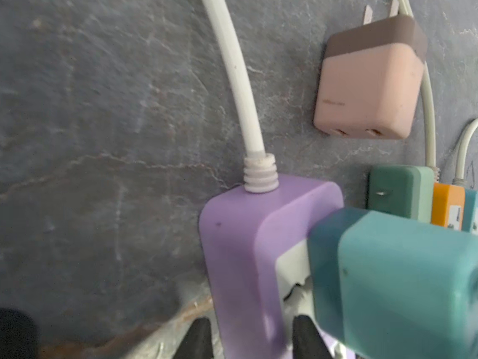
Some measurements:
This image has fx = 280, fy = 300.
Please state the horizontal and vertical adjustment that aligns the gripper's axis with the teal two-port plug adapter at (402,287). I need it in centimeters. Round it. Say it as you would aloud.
Four centimetres to the right / three centimetres up.
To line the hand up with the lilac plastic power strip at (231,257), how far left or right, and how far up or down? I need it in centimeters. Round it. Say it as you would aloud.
Zero centimetres to the left / two centimetres up.
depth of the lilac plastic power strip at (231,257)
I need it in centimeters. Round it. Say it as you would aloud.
Nine centimetres.
